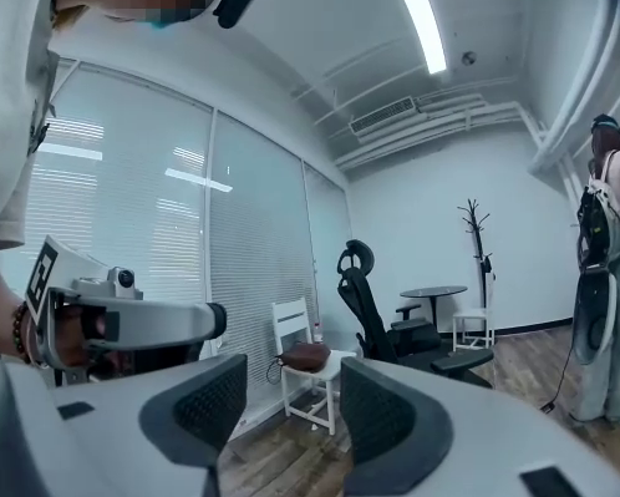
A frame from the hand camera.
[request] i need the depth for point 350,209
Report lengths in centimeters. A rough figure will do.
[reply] 299 centimeters.
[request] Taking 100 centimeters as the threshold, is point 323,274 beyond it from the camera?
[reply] Yes.
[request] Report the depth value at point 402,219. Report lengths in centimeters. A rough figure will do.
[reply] 259 centimeters.
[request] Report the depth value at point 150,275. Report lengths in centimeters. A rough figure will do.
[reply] 74 centimeters.
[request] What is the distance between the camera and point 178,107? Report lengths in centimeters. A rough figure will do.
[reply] 98 centimeters.
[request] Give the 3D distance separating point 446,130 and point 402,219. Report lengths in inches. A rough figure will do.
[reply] 54 inches.
